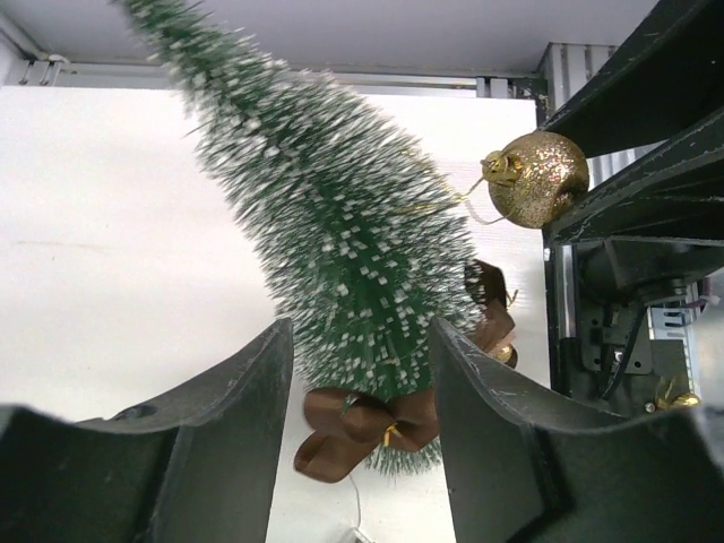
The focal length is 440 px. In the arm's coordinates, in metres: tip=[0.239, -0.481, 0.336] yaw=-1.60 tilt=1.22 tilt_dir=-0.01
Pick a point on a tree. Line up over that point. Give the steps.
Tree: pixel (337, 197)
Spot straight below the gripper: (363, 339)
Error right in the image ≈ -0.006 m
Error up in the image ≈ 0.041 m
Image right, in the arm's axes = (cos(yaw), sin(yaw)) = (cos(-1.60), sin(-1.60)) = (-0.029, -1.000)
Image up, in the arm's axes = (-sin(yaw), cos(yaw)) = (1.000, -0.029)
Move = error right × image right + error up × image up = -0.006 × (-0.029, -1.000) + 0.041 × (1.000, -0.029) = (0.041, 0.005) m
Target = tip + move = (0.239, -0.481) + (0.041, 0.005) = (0.280, -0.476) m
Distance to move = √(0.041² + 0.005²) = 0.041 m
Lined up before moving (within 0.02 m)? 0.041 ≥ 0.02, so no
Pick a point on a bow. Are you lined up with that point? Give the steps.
Bow: pixel (351, 421)
Spot straight below the gripper: (363, 339)
Error right in the image ≈ -0.006 m
Error up in the image ≈ -0.030 m
Image right, in the arm's axes = (cos(yaw), sin(yaw)) = (cos(-1.60), sin(-1.60)) = (-0.029, -1.000)
Image up, in the arm's axes = (-sin(yaw), cos(yaw)) = (1.000, -0.029)
Move = error right × image right + error up × image up = -0.006 × (-0.029, -1.000) + (-0.030) × (1.000, -0.029) = (-0.030, 0.007) m
Target = tip + move = (0.239, -0.481) + (-0.030, 0.007) = (0.209, -0.474) m
Distance to move = √((-0.030)² + 0.007²) = 0.031 m
Lined up (within 0.02 m)? 0.031 ≥ 0.02, so no
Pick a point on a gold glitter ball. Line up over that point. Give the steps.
Gold glitter ball: pixel (536, 178)
Spot straight below the gripper: (363, 339)
Error right in the image ≈ 0.065 m
Error up in the image ≈ 0.052 m
Image right, in the arm's axes = (cos(yaw), sin(yaw)) = (cos(-1.60), sin(-1.60)) = (-0.029, -1.000)
Image up, in the arm's axes = (-sin(yaw), cos(yaw)) = (1.000, -0.029)
Move = error right × image right + error up × image up = 0.065 × (-0.029, -1.000) + 0.052 × (1.000, -0.029) = (0.050, -0.067) m
Target = tip + move = (0.239, -0.481) + (0.050, -0.067) = (0.289, -0.548) m
Distance to move = √(0.050² + (-0.067)²) = 0.084 m
Lined up before moving (within 0.02 m)? 0.084 ≥ 0.02, so no
